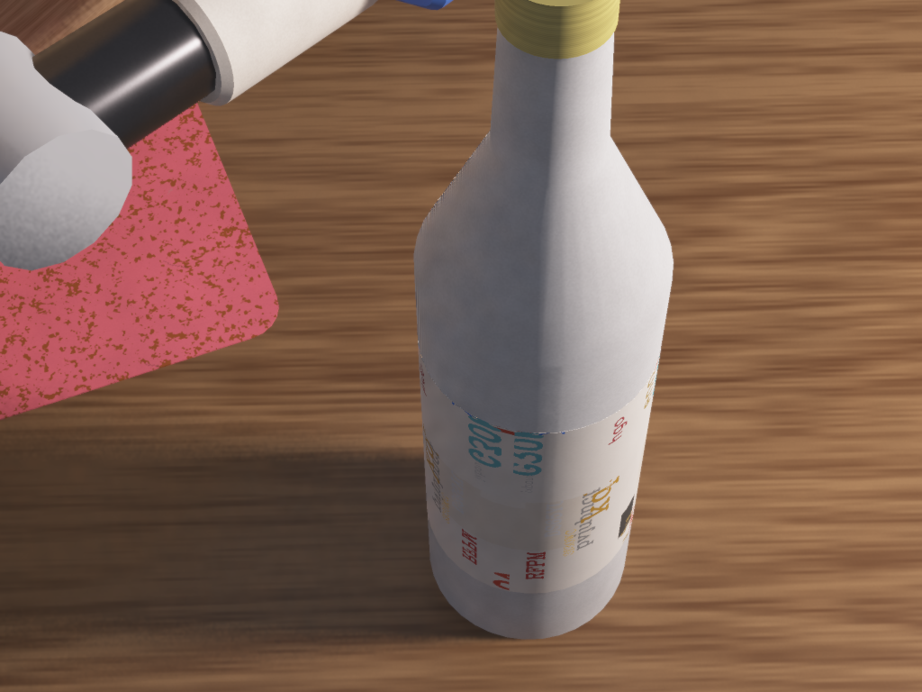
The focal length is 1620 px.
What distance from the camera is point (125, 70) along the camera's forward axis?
0.526 meters

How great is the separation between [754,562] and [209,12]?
11.41 inches

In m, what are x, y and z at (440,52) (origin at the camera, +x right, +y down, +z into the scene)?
(-0.010, -0.141, 0.776)

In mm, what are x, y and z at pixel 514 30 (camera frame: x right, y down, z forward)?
(13, -75, 382)

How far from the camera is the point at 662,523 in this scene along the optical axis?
63.3 cm

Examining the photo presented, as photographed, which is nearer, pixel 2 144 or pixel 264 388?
pixel 2 144

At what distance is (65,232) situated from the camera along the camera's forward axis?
1.723 ft

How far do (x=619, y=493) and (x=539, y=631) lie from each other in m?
0.088

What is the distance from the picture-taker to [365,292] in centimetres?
69.7

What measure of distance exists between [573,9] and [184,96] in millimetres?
210

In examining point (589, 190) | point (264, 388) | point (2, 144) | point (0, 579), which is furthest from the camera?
point (264, 388)

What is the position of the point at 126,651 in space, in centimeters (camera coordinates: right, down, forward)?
(-12.5, 11.4, 60.5)

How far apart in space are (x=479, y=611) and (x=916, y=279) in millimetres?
249

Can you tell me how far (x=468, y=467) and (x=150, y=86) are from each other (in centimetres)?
16.3

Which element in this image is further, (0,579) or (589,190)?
(0,579)

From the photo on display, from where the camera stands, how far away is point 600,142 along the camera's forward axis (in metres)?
0.417

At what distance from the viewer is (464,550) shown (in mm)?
564

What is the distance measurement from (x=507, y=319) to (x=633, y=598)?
0.205 meters

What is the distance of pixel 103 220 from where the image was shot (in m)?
0.535

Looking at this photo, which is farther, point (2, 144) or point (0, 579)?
point (0, 579)

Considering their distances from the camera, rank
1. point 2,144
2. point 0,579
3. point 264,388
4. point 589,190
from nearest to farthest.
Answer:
point 589,190
point 2,144
point 0,579
point 264,388

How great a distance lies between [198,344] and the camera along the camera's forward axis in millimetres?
681

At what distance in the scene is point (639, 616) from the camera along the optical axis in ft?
2.004
